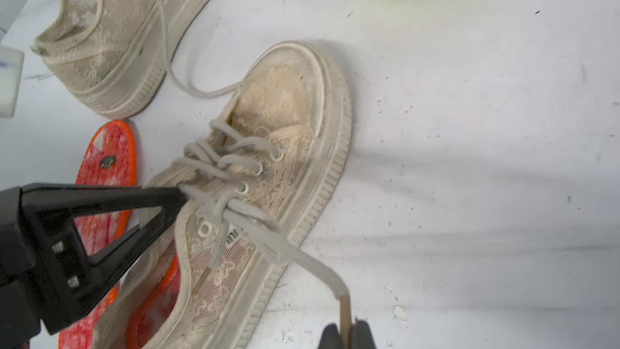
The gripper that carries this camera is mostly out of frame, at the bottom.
Please say if the orange-edged insole at (107, 169) is on the left or right of the tool.
left
From this vantage point, how far off is the orange-edged insole at (107, 169)? Round it.
~13 inches
